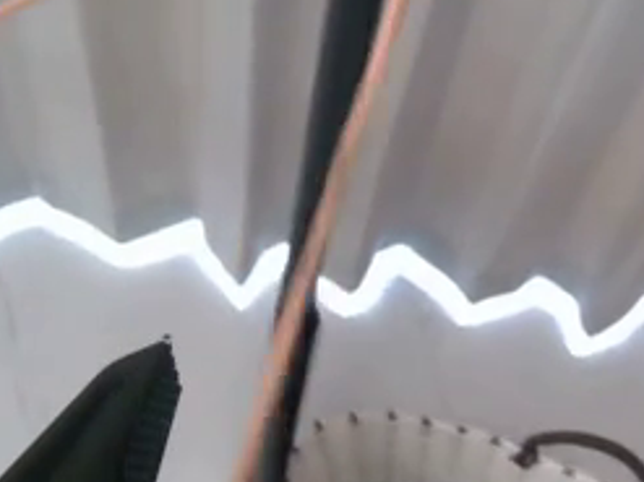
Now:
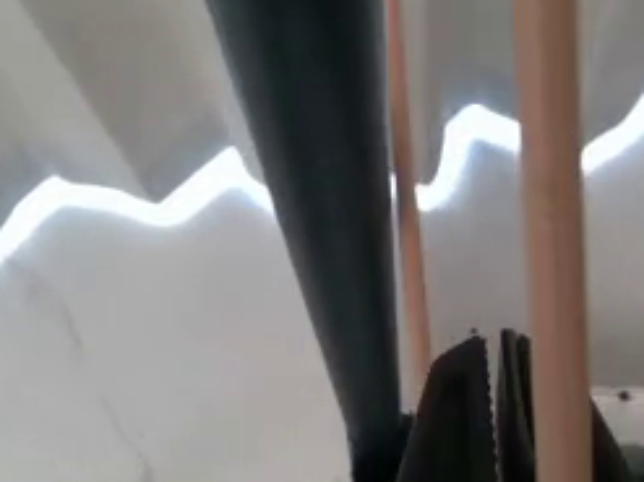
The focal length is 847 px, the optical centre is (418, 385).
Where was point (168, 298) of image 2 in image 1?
[104, 320]
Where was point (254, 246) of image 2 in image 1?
[187, 307]
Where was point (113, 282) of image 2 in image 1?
[60, 295]
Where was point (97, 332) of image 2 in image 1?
[33, 330]
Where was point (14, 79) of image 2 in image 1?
[47, 104]
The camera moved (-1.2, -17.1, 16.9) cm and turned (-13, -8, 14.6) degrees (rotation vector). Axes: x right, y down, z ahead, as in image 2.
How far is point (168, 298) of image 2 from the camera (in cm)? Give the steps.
In image 1: (104, 320)
Lens distortion: small
Without the rotation = (104, 320) rotated by (13, 8, -14.6) degrees = (194, 196)
Parallax in y = 196 − 298 = -102 px
Pixels from centre = 196 − 385 = -189 px
Depth = (focal length × move down − pixels from centre × move ahead) / parallax = (847 × (-17.1) − (-189) × 16.9) / (-102) = (-14483.7 − (-3194.1)) / (-102) = -11289.6 / (-102) = 110.7 cm
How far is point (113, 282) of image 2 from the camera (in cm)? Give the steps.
In image 1: (60, 295)
Lens distortion: small
Without the rotation = (60, 295) rotated by (13, 8, -14.6) degrees = (146, 184)
Parallax in y = 184 − 282 = -98 px
Pixels from centre = 184 − 385 = -201 px
Depth = (focal length × move down − pixels from centre × move ahead) / parallax = (847 × (-17.1) − (-201) × 16.9) / (-98) = (-14483.7 − (-3396.9)) / (-98) = -11086.8 / (-98) = 113.1 cm
